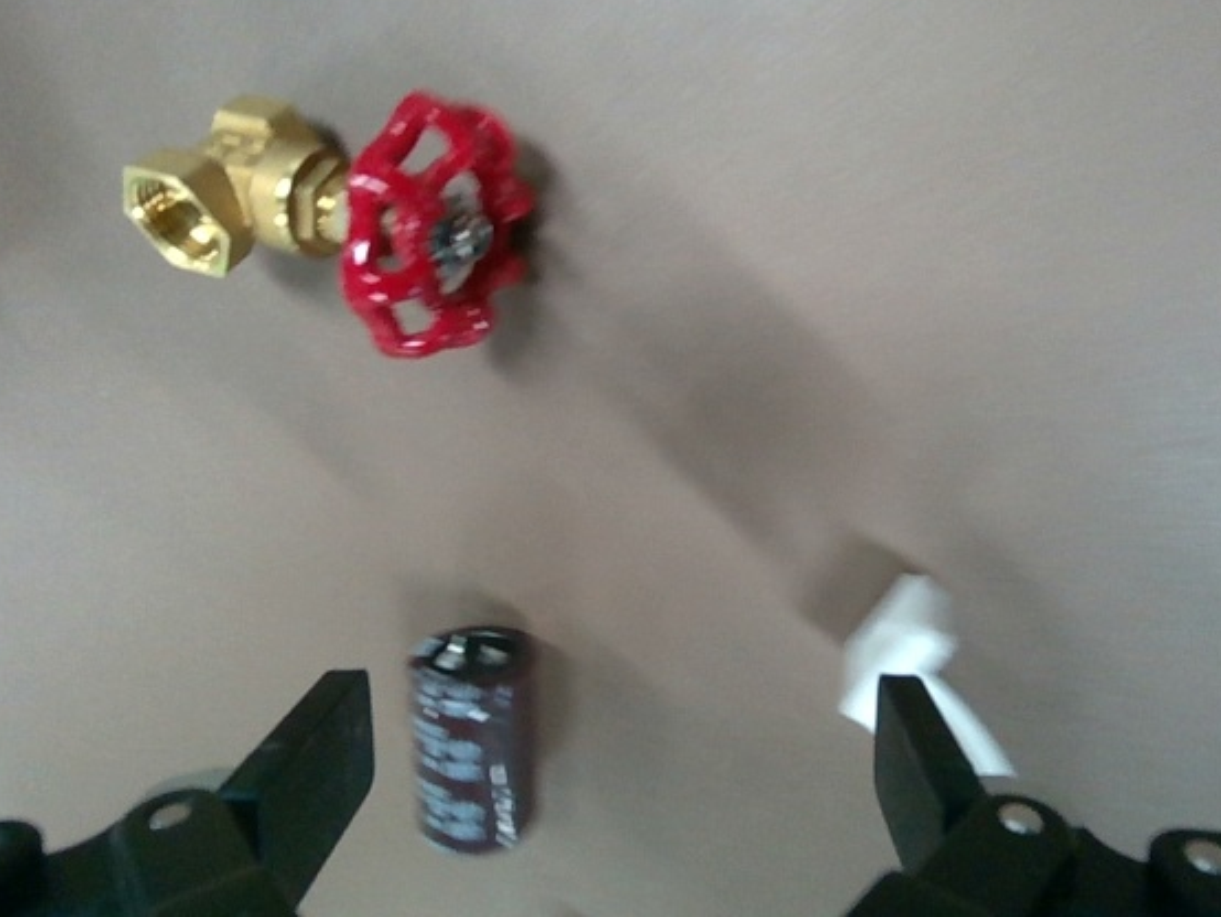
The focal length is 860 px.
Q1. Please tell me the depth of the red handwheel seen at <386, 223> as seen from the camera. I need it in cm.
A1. About 14.9 cm.

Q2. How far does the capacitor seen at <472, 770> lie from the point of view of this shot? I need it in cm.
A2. About 19.7 cm.

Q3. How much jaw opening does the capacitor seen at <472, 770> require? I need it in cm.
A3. About 2.8 cm.

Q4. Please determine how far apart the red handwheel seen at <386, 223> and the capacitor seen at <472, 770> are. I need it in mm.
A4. About 126 mm.

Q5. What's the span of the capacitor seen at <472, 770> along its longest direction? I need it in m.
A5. About 0.052 m.

